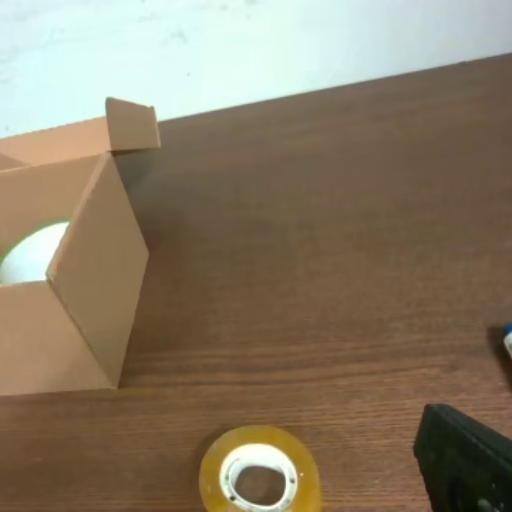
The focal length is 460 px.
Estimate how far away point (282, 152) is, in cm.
47.7
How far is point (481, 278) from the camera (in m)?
0.297
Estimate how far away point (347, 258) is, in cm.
33.9
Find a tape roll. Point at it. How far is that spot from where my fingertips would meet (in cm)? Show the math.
Where the fingertips would meet: at (196, 423), depth ≈ 9.5 cm
Tape roll: at (256, 445), depth ≈ 22.8 cm
Ahead = object depth − fingertip depth = 22.8 − 9.5 = 13.3 cm
Right of the fingertips ≈ 2.9 cm
Down from the fingertips ≈ 6.0 cm
Straight-line distance = √(ahead² + right² + down²) = √(13.3² + 2.9² + 6.0²) = 14.9 cm
